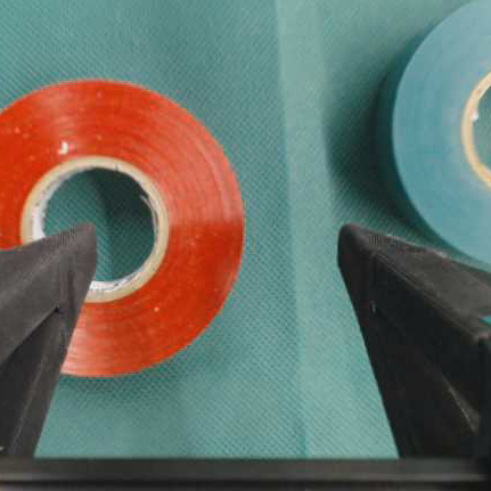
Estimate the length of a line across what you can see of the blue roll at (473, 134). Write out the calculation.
Physical size ≈ 6.5 cm
Endpoints: (473, 2), (473, 256)
Size in the image = 256 − 2 = 254 px
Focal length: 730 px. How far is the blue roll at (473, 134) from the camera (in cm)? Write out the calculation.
Distance = focal length × physical size / size in the image = 730 × 6.5 / 254 = 18.7 cm
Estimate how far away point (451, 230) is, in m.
0.185
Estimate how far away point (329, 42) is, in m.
0.201
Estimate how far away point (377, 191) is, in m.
0.203
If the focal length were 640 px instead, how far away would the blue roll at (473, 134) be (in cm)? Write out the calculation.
Distance = focal length × physical size / size in the image = 640 × 6.5 / 254 = 16.4 cm
